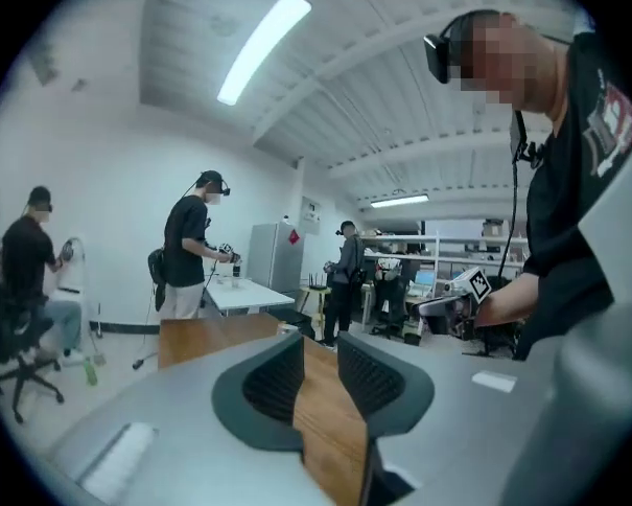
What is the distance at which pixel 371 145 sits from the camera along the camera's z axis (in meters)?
1.856

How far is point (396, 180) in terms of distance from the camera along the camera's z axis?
2690 mm

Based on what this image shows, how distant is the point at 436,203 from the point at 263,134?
3.864 m

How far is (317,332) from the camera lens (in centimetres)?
228.4

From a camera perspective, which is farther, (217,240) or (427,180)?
(427,180)

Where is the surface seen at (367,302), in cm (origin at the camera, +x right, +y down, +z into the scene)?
(86.6, 84.6, 252.9)

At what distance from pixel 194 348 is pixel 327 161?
3105 millimetres

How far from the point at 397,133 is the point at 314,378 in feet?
8.678

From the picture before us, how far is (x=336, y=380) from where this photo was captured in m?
0.421

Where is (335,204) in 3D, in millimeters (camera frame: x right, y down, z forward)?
(451, -1115, 3492)

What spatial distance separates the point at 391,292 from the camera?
6.650 ft

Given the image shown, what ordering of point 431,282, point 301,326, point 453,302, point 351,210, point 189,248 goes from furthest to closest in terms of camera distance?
point 351,210, point 431,282, point 301,326, point 189,248, point 453,302

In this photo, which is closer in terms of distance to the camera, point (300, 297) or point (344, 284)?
point (344, 284)

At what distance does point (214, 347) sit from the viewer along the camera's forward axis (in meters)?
0.486

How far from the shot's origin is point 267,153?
2.266 meters

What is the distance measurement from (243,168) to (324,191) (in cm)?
152.2

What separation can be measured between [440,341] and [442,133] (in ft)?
10.268

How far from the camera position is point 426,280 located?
2268 mm

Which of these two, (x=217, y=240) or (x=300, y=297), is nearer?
(x=217, y=240)

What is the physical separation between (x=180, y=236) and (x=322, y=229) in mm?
2335

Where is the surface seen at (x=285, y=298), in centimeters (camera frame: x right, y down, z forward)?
(-26.1, 39.1, 131.0)

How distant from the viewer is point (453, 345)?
5.884 ft

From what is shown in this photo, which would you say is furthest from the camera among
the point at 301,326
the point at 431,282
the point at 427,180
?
the point at 427,180
